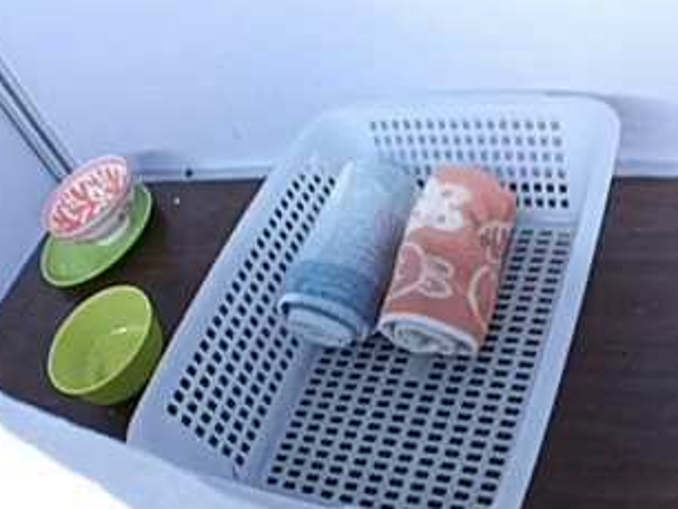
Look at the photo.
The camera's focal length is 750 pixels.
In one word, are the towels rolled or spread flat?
Rolled

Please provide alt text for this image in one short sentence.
Two towels lie in a white plastic basket next to bowls and a green plate.

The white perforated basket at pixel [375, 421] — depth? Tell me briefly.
Approximately 523 mm.

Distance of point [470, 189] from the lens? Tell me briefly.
543 mm or so.

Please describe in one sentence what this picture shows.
A white perforated basket holding a blue towel and an orange patterned towel rests on a dark surface, beside a green bowl and a red-and-white bowl on a green plate.

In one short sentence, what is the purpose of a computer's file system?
A file system organises how data is stored and retrieved on a storage device.

